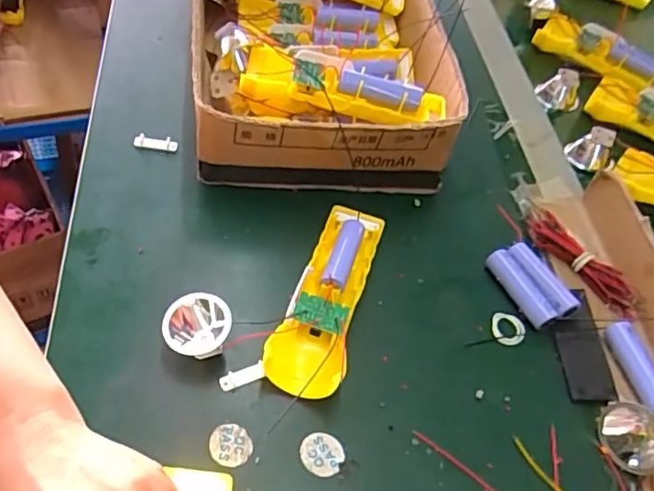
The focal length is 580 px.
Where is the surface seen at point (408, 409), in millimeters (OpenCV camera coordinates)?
(51, 109, 384)

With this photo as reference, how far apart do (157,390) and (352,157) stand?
9.12 inches

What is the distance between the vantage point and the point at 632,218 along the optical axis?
0.480 m

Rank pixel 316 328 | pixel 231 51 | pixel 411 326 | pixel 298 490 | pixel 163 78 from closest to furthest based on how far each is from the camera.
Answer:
pixel 298 490, pixel 316 328, pixel 411 326, pixel 231 51, pixel 163 78

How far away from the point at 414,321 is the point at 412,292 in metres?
0.025

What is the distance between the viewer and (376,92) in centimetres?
47.3

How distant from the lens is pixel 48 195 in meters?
1.041

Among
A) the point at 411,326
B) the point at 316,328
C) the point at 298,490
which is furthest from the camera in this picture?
the point at 411,326

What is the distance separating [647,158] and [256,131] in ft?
1.188

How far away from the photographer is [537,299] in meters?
0.445

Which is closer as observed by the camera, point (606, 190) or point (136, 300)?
point (136, 300)

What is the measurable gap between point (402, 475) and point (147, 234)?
25.1 cm

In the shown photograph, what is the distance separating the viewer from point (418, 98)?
47.8 cm

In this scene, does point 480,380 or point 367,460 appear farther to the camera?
point 480,380

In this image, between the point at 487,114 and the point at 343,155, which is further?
the point at 487,114

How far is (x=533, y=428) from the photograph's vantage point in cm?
39.1

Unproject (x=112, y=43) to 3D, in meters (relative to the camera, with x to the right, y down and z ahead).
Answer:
(-0.213, -0.196, 0.570)

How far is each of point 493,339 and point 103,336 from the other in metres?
0.275

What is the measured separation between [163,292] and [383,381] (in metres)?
0.168

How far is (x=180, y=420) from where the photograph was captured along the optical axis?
1.136ft

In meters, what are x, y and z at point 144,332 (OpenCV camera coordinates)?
(-0.126, 0.060, 0.382)

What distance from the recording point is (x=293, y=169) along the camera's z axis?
0.472 m

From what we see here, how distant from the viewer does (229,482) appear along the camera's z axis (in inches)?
12.37
